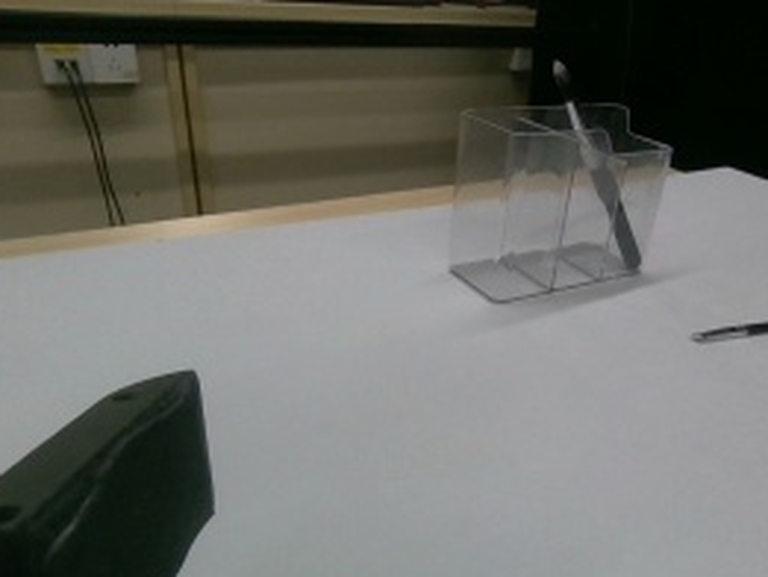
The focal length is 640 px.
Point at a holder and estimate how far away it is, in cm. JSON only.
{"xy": [557, 183], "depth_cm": 35.9}
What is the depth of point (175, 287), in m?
0.37
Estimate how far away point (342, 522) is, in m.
0.23
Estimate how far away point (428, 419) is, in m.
0.28
